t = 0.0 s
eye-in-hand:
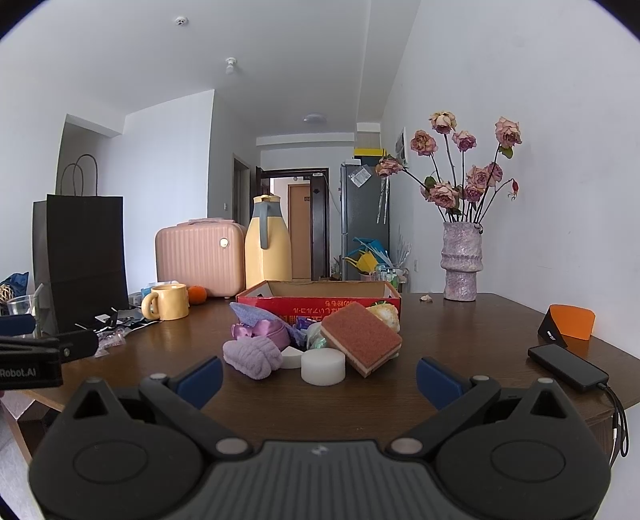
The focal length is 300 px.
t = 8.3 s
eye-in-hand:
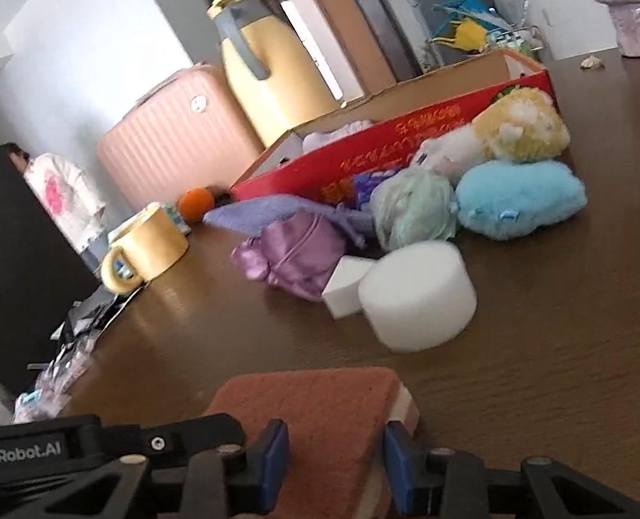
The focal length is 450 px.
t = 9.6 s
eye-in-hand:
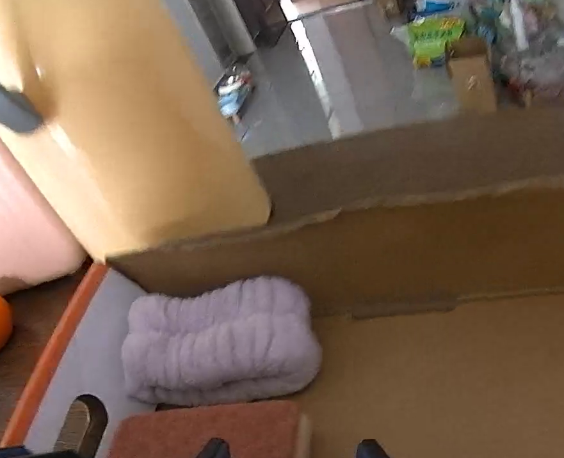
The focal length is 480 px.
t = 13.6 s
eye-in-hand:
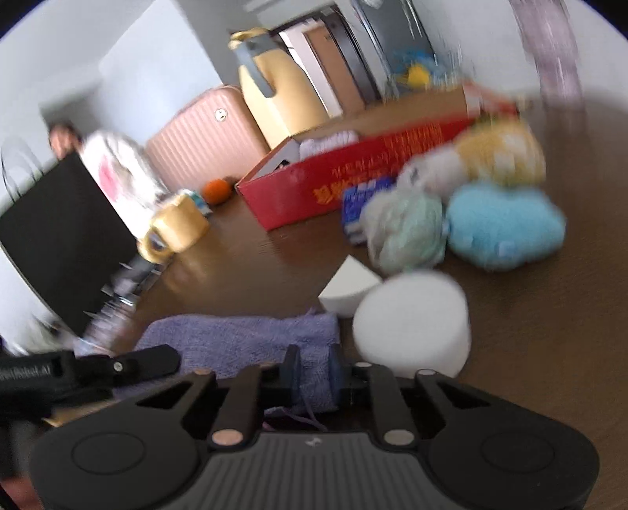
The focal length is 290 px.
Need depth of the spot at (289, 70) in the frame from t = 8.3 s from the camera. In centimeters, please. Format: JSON {"result_cm": 62.6}
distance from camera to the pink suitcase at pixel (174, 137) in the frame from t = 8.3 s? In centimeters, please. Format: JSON {"result_cm": 74.4}
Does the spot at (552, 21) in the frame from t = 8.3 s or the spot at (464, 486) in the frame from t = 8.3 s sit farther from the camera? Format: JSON {"result": "spot at (552, 21) in the frame from t = 8.3 s"}
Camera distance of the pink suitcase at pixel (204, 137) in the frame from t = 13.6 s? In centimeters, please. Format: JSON {"result_cm": 58.0}
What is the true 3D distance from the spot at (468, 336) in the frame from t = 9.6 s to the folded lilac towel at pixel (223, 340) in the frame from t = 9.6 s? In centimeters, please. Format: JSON {"result_cm": 12.2}
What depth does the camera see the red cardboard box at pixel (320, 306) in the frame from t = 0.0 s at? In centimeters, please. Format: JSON {"result_cm": 58.5}
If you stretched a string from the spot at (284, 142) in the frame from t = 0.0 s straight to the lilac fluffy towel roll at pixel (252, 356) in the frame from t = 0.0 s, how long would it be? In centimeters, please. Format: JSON {"result_cm": 490.1}
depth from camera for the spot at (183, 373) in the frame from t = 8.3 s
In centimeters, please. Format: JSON {"result_cm": 32.9}
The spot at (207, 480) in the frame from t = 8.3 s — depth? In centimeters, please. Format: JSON {"result_cm": 8.4}
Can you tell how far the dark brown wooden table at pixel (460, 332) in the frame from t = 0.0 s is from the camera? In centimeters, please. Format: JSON {"result_cm": 56.1}
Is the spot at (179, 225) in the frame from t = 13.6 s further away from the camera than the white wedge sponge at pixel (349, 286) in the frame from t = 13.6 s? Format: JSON {"result": true}
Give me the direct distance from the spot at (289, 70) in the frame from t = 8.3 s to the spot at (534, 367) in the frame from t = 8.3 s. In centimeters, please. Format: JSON {"result_cm": 57.7}
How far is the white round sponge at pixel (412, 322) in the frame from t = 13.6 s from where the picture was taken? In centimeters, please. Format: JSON {"result_cm": 13.3}
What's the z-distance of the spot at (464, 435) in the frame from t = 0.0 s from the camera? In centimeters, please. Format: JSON {"result_cm": 6.0}
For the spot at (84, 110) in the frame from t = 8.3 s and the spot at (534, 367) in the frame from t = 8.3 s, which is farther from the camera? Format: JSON {"result": "spot at (84, 110) in the frame from t = 8.3 s"}
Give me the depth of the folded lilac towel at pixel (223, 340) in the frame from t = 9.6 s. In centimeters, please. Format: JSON {"result_cm": 22.8}
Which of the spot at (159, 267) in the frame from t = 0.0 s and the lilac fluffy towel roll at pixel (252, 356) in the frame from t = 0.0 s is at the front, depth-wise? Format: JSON {"result": "lilac fluffy towel roll at pixel (252, 356) in the frame from t = 0.0 s"}
